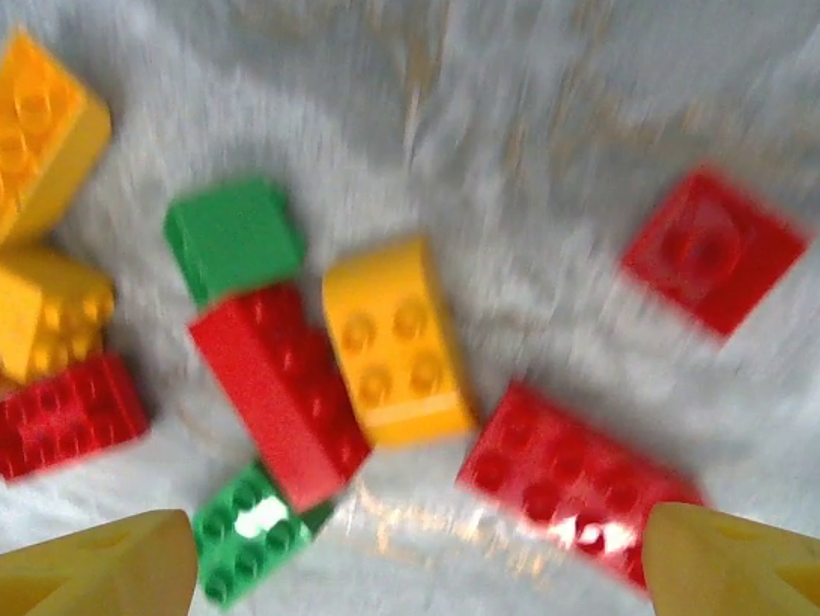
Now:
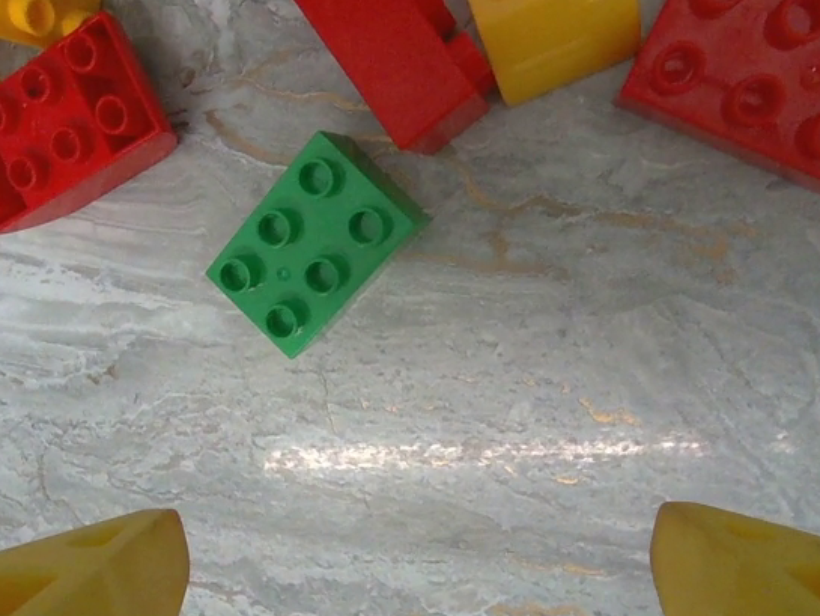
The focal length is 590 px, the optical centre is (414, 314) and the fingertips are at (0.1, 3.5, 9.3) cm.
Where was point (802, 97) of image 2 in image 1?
[573, 511]
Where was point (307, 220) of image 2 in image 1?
[236, 524]
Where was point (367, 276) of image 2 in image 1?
[276, 566]
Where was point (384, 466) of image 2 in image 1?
out of view
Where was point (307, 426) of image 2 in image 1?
out of view
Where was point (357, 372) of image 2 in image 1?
[277, 608]
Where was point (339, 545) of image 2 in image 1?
out of view
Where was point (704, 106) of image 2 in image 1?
[512, 502]
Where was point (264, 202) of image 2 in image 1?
[209, 502]
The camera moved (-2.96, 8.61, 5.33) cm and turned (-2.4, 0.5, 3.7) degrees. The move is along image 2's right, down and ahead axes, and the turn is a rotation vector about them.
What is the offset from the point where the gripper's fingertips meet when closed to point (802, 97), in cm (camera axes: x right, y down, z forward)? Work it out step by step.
Match in image 1: (573, 511)
Lens distortion: small
Corrected for the turn = (573, 511) rotated by (2.4, -0.5, -3.7) degrees = (577, 473)
Shift in y = 473 - 97 = 376 px
Pixels from centre = 473 - 314 = 159 px
Depth = (focal length * move down - pixels from centre * move ahead) / shift = (590 * 8.61 - 159 * 5.33) / 376 = (5079.9 - 847.47) / 376 = 4232.43 / 376 = 11.3 cm
Right of the camera ≈ 7.6 cm
Down from the camera ≈ -4.2 cm
Offset = (right, down, depth) - fingertips = (7.6, -4.2, 11.3) - (0.1, 3.5, 9.3) = (7.5, -7.7, 2.0) cm
Between the fingers? no
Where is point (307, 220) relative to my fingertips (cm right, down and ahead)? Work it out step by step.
Match in image 1: (236, 524)
Lens distortion: small
Corrected for the turn = (236, 524) rotated by (2.4, -0.5, -3.7) degrees = (246, 508)
Shift in y = 508 - 220 = 288 px
Pixels from centre = 508 - 314 = 194 px
Depth = (focal length * move down - pixels from centre * move ahead) / shift = (590 * 8.61 - 194 * 5.33) / 288 = (5079.9 - 1034.02) / 288 = 4045.88 / 288 = 14.0 cm
Right of the camera = (x - centre x) * depth / focal length = (307 - 414) * 14.0 / 590 = -2.5 cm
Down from the camera = (y - centre y) * depth / focal length = (220 - 314) * 14.0 / 590 = -2.2 cm
Offset = (right, down, depth) - fingertips = (-2.5, -2.2, 14.0) - (0.1, 3.5, 9.3) = (-2.6, -5.7, 4.7) cm
Between the fingers? no
